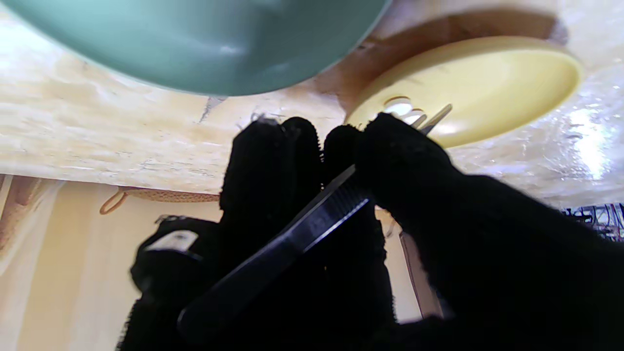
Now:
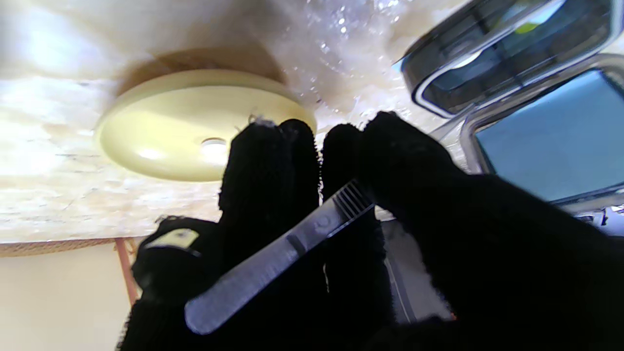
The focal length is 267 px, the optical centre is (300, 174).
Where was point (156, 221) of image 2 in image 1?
hidden
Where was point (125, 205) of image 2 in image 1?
hidden
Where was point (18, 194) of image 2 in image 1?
[205, 147]
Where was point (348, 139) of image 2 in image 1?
on the gripper
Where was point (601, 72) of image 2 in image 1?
out of view
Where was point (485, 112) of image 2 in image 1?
out of view
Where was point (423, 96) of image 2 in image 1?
out of view
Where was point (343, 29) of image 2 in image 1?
out of view
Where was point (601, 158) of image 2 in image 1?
out of view
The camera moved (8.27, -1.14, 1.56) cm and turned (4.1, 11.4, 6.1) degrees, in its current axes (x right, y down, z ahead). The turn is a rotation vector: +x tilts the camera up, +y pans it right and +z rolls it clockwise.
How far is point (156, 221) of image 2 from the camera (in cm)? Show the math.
Same point in image 1: hidden, so can't triangulate
Depth ≈ 35.0 cm
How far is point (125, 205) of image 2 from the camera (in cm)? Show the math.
Same point in image 1: hidden, so can't triangulate
Depth ≈ 26.2 cm
